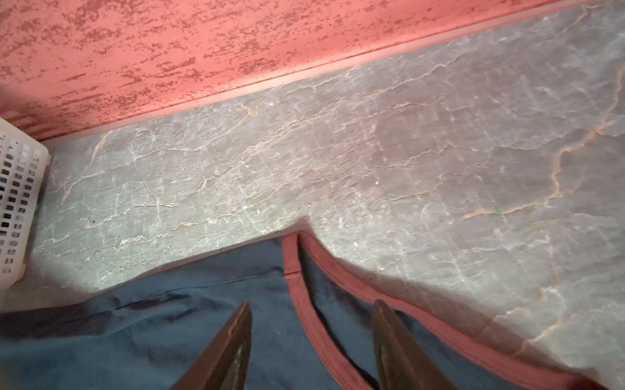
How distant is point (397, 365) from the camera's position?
0.07 m

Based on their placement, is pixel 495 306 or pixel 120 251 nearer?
pixel 495 306

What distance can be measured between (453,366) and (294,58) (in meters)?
0.33

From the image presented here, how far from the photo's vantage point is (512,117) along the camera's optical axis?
21.3cm

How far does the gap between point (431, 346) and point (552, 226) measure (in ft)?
0.46

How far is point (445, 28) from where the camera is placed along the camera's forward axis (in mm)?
254

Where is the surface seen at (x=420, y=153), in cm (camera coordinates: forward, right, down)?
(22.4, 11.5, -3.5)

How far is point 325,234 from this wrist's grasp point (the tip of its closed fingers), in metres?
0.13

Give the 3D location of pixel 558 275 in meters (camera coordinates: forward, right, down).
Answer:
(0.175, 0.201, 0.065)

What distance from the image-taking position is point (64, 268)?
287 millimetres

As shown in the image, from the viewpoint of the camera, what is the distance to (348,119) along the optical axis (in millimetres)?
252

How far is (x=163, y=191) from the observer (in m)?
0.28

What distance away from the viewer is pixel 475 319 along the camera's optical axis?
18.0 cm

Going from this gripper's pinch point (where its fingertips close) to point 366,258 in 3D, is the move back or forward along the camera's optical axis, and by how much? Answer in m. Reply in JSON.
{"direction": "forward", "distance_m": 0.116}

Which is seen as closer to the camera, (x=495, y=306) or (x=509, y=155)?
(x=495, y=306)

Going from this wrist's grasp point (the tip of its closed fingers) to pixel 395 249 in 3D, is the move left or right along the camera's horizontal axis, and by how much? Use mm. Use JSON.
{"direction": "right", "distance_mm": 83}

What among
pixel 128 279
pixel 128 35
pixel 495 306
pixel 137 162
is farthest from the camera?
pixel 137 162

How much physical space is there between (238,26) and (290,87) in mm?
82

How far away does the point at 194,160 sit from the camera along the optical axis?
0.938 ft

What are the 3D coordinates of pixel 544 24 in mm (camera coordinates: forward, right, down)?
(230, 249, -163)

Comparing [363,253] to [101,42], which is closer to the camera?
[363,253]

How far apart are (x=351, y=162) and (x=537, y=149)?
6.64 inches

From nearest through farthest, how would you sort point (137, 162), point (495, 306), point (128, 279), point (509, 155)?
point (495, 306) → point (509, 155) → point (128, 279) → point (137, 162)

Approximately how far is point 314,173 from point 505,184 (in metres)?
0.18

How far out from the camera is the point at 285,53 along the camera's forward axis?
0.899 feet

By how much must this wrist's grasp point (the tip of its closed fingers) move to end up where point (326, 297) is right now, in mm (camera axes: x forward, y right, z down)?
(112, 18, 44)
